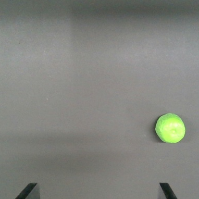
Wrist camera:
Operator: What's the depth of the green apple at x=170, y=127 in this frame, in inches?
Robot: Around 19.5 inches.
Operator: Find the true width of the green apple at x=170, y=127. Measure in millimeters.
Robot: Around 72 millimeters.
